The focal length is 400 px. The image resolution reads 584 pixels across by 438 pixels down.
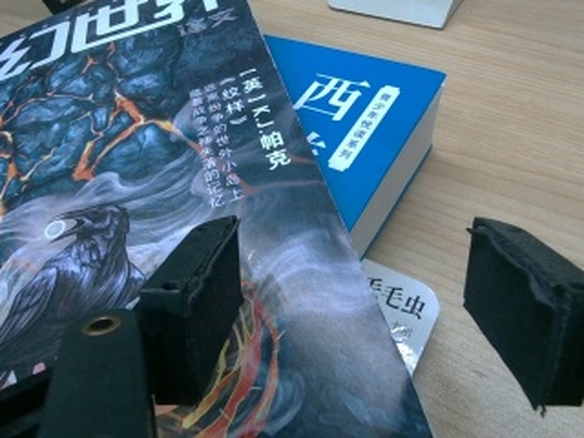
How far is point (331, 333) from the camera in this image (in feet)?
0.271

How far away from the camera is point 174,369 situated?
0.066 metres

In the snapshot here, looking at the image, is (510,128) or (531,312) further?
(510,128)

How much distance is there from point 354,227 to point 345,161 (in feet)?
0.083

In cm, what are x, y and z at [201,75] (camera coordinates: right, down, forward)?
(-3.7, -5.9, 16.6)

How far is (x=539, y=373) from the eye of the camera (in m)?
0.066

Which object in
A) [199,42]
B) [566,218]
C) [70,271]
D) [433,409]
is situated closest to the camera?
[70,271]

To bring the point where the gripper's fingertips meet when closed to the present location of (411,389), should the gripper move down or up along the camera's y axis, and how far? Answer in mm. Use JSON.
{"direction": "down", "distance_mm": 26}

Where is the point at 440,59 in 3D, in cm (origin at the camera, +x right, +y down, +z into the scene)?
(8.4, -9.0, 21.7)

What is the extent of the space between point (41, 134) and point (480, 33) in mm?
229

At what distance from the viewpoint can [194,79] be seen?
0.165 m

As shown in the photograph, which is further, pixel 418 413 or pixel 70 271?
pixel 70 271

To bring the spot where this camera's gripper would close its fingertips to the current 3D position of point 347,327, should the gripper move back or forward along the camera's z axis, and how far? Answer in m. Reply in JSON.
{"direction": "back", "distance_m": 0.029}

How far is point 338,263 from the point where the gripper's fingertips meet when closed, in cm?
2.1

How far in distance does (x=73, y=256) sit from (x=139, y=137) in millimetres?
54

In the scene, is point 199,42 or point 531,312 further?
point 199,42

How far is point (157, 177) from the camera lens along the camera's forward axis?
0.128m

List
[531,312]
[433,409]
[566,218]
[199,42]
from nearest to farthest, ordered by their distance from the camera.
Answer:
[531,312] < [433,409] < [566,218] < [199,42]

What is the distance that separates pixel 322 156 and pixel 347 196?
0.065 ft

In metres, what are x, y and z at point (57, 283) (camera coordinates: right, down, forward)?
(-0.059, 0.016, 0.105)

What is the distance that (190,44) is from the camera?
180mm

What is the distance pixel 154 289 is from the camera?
2.55 inches

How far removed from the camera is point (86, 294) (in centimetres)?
10.1

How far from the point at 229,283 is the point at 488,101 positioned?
0.570ft

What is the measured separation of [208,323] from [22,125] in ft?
0.496

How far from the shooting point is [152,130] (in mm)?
149

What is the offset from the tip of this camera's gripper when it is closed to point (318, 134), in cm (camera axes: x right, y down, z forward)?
(-0.7, -3.7, 3.4)
